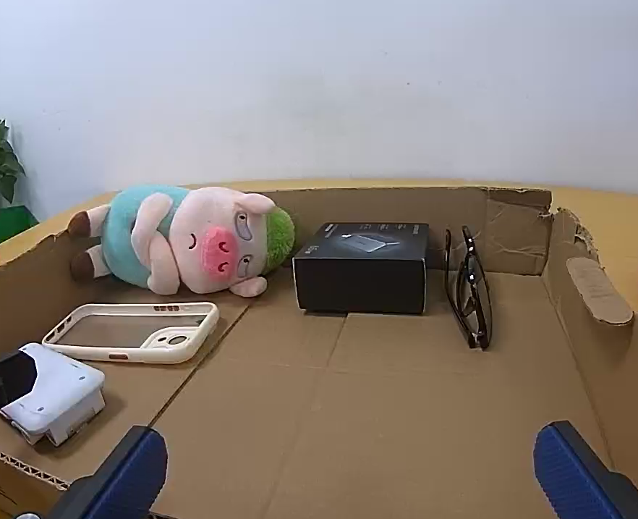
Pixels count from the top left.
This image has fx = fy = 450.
which nearer the shallow cardboard tray located at column 623, row 376 vs the cream phone case located at column 135, row 332: the shallow cardboard tray
farther one between the black box located at column 363, row 267 and the surface at column 561, row 386: the black box located at column 363, row 267
viewer distance to the surface at column 143, row 187: 40.0cm
the plush pig located at column 189, row 245 z distance from camera: 36.7cm
the surface at column 494, row 391 camera depth: 24.3cm
measured depth of the surface at column 359, row 497: 18.2cm
the surface at column 369, row 288 distance from lens: 33.7cm
the shallow cardboard tray located at column 623, row 376 → the black box located at column 363, row 267 length: 20.0cm
